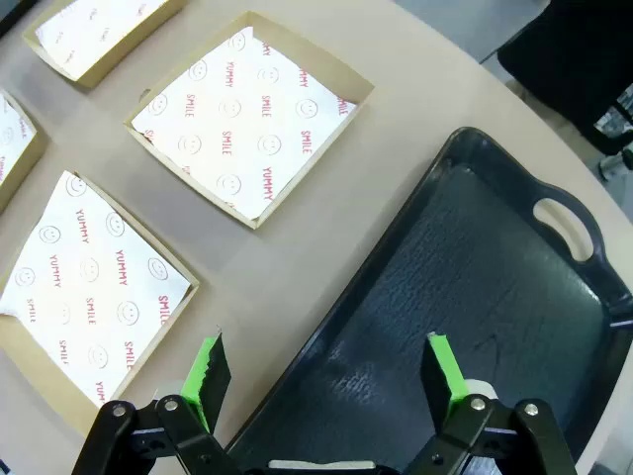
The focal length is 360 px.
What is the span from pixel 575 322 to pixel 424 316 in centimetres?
16.8

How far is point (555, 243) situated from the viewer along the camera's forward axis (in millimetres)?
282

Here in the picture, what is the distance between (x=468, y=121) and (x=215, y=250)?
246 mm

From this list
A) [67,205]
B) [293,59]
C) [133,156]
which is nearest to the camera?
[67,205]

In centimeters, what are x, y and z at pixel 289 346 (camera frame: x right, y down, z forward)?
(-2.0, 7.1, 24.4)

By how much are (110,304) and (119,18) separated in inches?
10.85

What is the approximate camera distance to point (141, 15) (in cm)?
27.1

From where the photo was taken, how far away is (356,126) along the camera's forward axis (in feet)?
0.914

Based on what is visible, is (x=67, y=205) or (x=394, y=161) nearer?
(x=67, y=205)

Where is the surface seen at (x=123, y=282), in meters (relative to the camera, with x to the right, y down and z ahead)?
(-0.142, 0.027, 0.235)

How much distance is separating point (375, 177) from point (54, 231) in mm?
252

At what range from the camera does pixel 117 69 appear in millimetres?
261

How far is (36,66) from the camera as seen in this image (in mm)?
252

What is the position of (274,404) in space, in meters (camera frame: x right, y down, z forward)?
(-0.029, 0.108, 0.226)

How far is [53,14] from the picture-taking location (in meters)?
0.252

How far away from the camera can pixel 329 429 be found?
0.232 meters

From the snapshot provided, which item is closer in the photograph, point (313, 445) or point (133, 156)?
point (313, 445)

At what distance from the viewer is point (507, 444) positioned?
0.261 feet

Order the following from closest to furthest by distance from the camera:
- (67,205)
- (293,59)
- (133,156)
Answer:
(67,205) < (133,156) < (293,59)

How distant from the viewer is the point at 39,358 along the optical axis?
8.46 inches

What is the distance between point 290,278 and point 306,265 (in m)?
0.015

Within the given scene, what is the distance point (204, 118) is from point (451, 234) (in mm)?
215

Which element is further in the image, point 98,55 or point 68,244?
point 98,55
